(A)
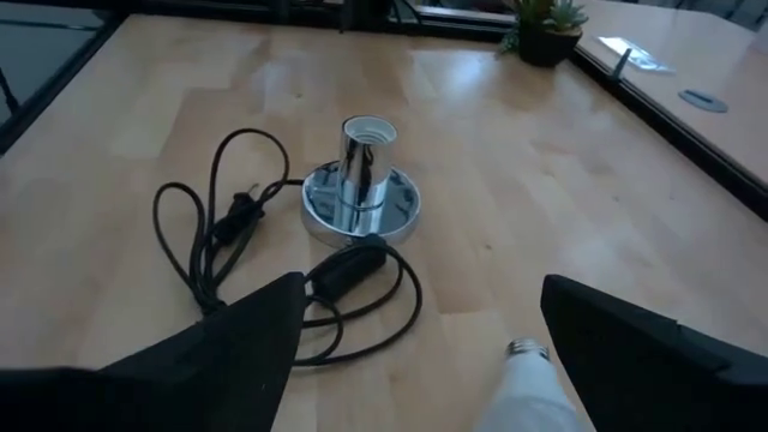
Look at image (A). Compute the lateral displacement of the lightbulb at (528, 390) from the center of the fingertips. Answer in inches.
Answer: right 2.8 in
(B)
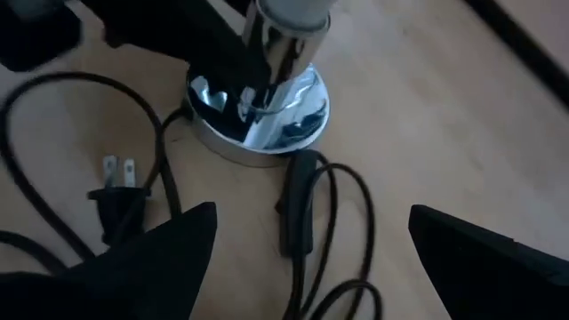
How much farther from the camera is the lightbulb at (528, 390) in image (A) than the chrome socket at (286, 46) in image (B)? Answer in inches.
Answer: 3.5 in
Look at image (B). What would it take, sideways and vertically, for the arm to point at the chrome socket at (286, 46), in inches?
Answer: left 0.4 in, then up 2.3 in
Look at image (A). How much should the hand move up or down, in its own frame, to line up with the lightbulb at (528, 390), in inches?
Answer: down 4.6 in
